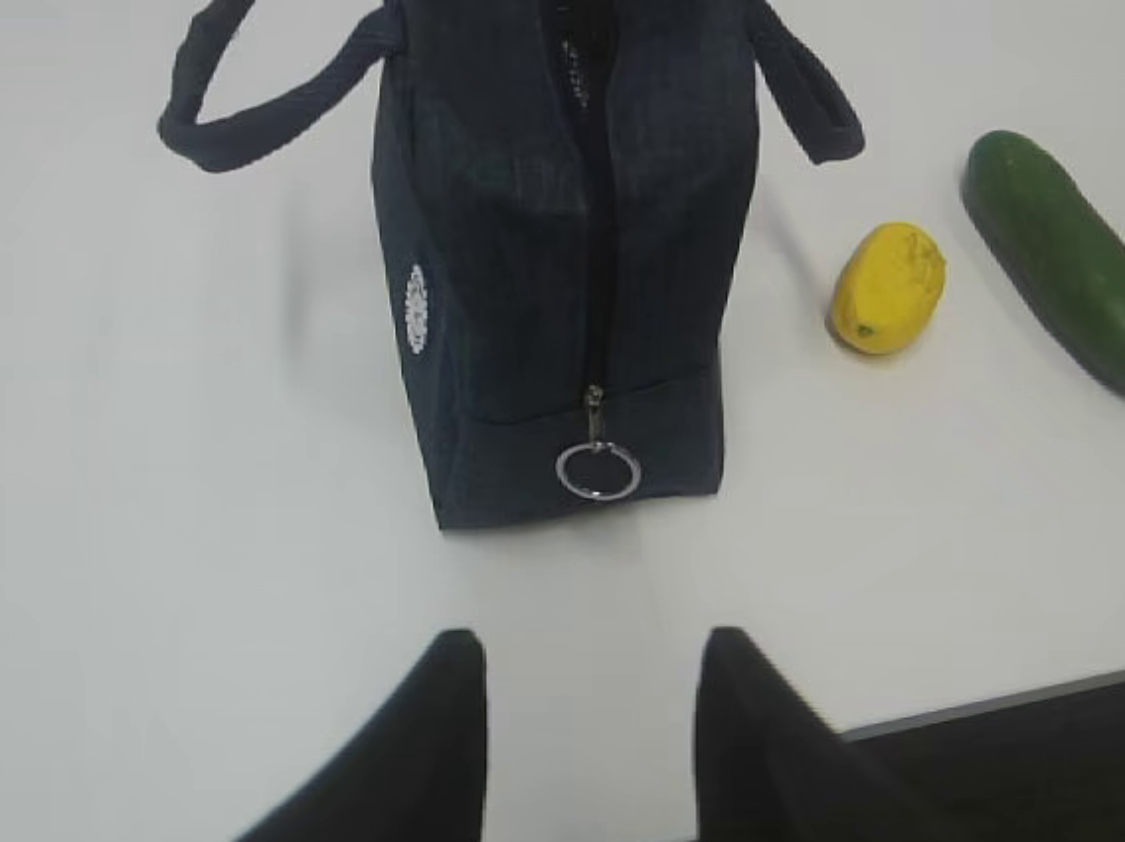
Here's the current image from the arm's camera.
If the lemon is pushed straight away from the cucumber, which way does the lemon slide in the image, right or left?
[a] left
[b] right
a
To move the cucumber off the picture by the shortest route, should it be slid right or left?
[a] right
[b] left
a
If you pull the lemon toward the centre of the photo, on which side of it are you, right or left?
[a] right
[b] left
b
